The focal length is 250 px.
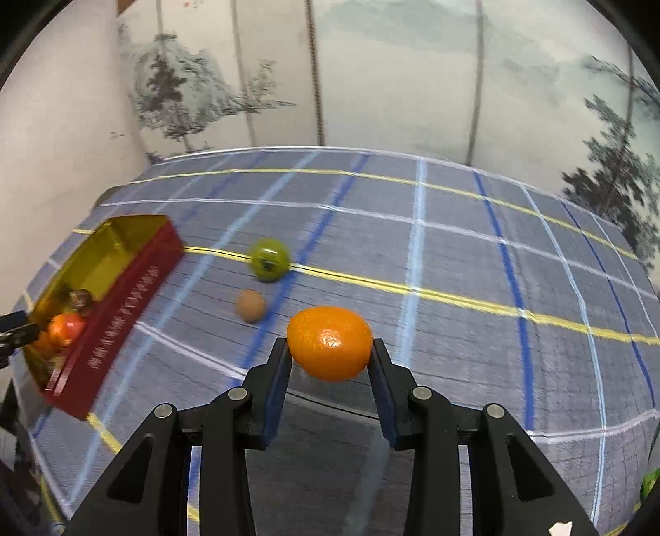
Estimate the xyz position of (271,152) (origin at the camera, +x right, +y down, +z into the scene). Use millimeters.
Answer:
(-121, -272, 483)

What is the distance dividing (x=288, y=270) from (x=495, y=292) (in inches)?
7.49

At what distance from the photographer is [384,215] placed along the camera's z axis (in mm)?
284

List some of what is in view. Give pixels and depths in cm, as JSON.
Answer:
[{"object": "green tomato", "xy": [269, 259], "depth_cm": 20.3}, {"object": "small brown fruit", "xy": [250, 305], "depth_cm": 18.3}, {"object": "tin", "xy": [111, 301], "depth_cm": 16.4}]

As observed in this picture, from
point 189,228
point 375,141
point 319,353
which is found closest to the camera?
point 319,353

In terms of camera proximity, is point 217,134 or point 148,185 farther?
point 217,134

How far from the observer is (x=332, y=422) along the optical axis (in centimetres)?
13.8

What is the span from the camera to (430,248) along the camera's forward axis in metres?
0.24

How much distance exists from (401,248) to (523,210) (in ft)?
0.80

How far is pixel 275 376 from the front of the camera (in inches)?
3.45

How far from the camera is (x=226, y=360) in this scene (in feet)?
0.56

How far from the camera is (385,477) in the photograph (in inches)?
4.35

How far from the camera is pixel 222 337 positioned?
7.23 inches

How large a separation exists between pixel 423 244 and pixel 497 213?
153mm

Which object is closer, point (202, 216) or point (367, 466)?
point (367, 466)

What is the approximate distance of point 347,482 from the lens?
110 mm

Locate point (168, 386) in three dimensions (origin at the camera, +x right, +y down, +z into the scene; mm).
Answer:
(-122, 82, 153)

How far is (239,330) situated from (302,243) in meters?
0.11
